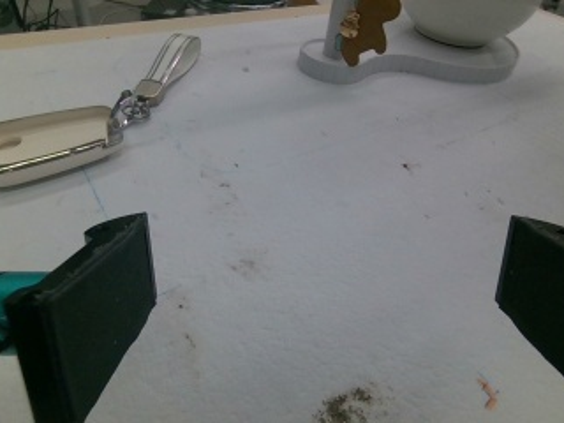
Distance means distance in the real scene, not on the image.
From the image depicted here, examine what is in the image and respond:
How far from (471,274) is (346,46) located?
0.640 feet

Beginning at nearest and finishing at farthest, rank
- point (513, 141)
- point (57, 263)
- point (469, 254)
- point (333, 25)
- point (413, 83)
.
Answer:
point (57, 263)
point (469, 254)
point (513, 141)
point (333, 25)
point (413, 83)

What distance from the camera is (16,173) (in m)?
0.184

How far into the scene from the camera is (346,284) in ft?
0.560

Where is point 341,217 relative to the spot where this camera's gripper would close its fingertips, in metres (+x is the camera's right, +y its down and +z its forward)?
(0.020, -0.004, 0.087)

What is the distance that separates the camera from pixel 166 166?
0.214 metres

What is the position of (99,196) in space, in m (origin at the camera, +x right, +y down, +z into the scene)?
(-0.091, -0.007, 0.192)

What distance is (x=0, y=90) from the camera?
249 millimetres

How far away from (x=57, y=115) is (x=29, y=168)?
0.041 meters

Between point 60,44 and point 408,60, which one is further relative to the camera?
point 408,60

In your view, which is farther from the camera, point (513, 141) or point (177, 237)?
point (513, 141)

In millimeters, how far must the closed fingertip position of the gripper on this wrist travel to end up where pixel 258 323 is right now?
58

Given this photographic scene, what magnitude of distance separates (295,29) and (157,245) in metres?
0.303

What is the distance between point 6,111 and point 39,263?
0.129 metres

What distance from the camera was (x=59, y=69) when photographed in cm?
27.7

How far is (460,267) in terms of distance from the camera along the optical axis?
0.186 m

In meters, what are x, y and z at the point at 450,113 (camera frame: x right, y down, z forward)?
(0.133, -0.077, 0.298)

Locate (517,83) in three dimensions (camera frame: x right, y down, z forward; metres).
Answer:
(0.225, -0.122, 0.359)

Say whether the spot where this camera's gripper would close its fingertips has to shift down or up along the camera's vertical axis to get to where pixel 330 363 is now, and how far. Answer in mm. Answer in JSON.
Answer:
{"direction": "down", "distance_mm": 50}

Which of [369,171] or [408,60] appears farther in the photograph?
[408,60]

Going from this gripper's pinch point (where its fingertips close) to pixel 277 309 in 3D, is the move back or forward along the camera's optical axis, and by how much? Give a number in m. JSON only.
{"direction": "forward", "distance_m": 0.045}

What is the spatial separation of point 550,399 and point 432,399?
0.048 m

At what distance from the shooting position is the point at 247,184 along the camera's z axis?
211 millimetres

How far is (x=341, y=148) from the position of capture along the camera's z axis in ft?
0.806

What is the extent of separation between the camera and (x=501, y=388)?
5.66 inches

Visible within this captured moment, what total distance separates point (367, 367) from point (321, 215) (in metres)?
0.080

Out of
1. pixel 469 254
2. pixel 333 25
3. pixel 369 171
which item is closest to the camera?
pixel 469 254
